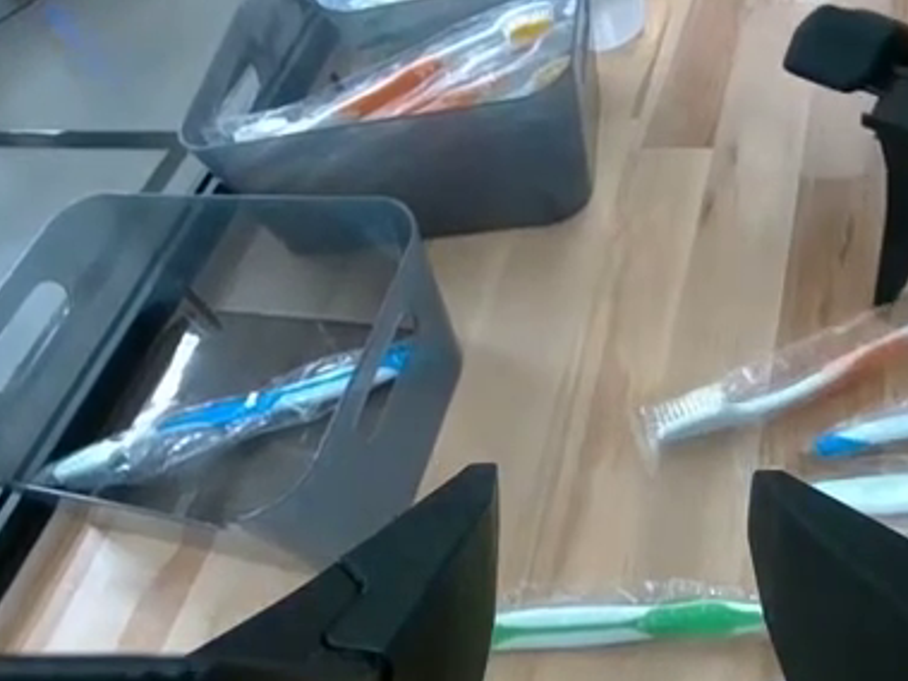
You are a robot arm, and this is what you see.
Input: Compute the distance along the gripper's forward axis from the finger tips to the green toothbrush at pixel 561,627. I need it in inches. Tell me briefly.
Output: Roughly 5.3 inches.
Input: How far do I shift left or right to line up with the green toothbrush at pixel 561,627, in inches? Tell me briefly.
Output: Around 0.3 inches to the left.
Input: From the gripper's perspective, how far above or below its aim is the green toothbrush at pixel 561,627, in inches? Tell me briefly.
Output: About 4.8 inches down.
